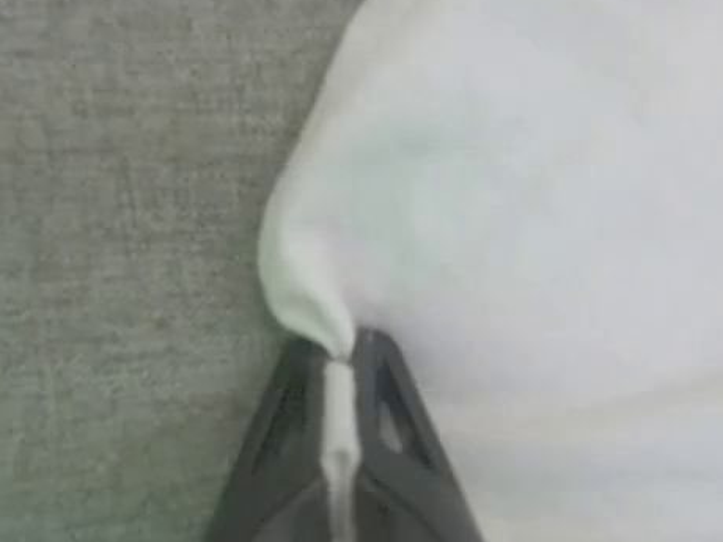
the spot at (620, 439) z distance from camera (millimetres)	101
camera range to the spot at (411, 104) (millimetres)	93
depth of the spot at (267, 483) (millimetres)	77
